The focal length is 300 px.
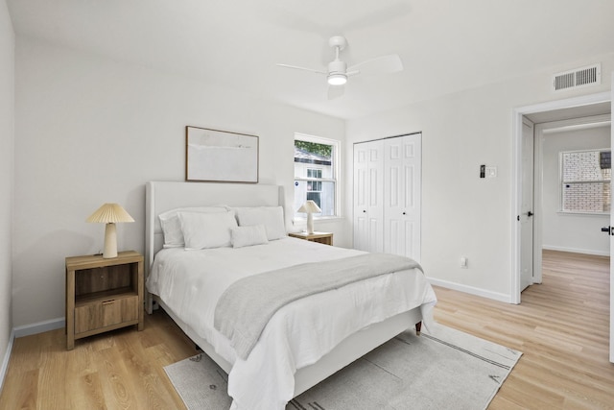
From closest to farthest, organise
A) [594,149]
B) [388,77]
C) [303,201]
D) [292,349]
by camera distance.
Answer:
1. [292,349]
2. [388,77]
3. [303,201]
4. [594,149]

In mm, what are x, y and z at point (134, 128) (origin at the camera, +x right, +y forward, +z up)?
(-1758, 3113, 783)

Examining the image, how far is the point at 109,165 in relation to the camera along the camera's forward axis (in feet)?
9.76

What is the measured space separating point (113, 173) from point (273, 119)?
2.13 m

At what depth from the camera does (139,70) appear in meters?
3.12

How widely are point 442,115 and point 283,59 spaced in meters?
2.30

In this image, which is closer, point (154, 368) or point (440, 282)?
point (154, 368)

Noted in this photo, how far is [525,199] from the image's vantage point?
12.8ft

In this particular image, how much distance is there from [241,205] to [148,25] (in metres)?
2.05

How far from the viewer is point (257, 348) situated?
1.55 metres

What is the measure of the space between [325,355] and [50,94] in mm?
3140

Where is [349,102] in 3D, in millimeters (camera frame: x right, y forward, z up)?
(598, 4273, 1438)

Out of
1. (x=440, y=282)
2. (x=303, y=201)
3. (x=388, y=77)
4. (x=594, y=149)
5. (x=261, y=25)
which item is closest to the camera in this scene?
(x=261, y=25)

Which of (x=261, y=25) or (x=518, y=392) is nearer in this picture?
(x=518, y=392)

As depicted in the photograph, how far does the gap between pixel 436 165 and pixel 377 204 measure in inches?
43.5

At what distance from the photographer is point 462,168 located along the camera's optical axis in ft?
12.6

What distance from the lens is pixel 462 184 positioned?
3840 mm

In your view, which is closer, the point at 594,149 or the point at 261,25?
the point at 261,25

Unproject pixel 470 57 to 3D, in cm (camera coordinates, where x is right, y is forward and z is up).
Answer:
(155, 290, 140)

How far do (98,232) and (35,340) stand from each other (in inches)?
38.4

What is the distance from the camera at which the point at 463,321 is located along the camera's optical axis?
297cm

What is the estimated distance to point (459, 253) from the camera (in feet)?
12.8

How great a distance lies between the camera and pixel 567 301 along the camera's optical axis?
139 inches
